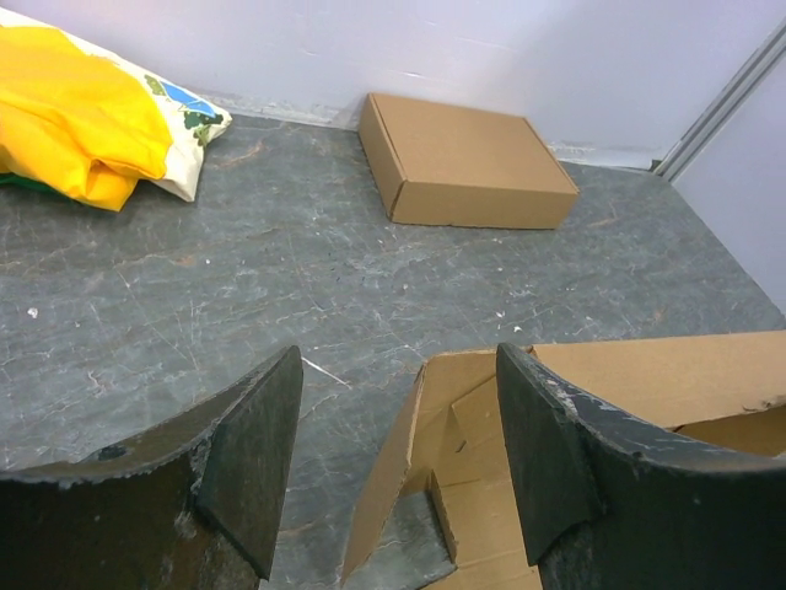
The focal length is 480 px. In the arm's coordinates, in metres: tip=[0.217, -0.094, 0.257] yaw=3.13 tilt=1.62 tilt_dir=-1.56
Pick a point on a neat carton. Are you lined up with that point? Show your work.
Neat carton: at (705, 386)
Spot straight below the gripper: (282, 557)
Error right in the picture ≈ 0.218 m
Error up in the picture ≈ 0.067 m
Picture right, in the arm's axes = (cos(yaw), sin(yaw)) = (cos(3.13), sin(3.13)) = (-1.000, 0.012)
Picture up, in the arm's axes = (-sin(yaw), cos(yaw)) = (-0.012, -1.000)
Move = error right × picture right + error up × picture up = 0.218 × (-1.000, 0.012) + 0.067 × (-0.012, -1.000) = (-0.219, -0.064) m
New position = tip + move = (0.217, -0.094) + (-0.219, -0.064) = (-0.002, -0.158) m
Length of the move = √((-0.219)² + (-0.064)²) = 0.228 m
Lined up (within 0.02 m)? 0.228 ≥ 0.02, so no
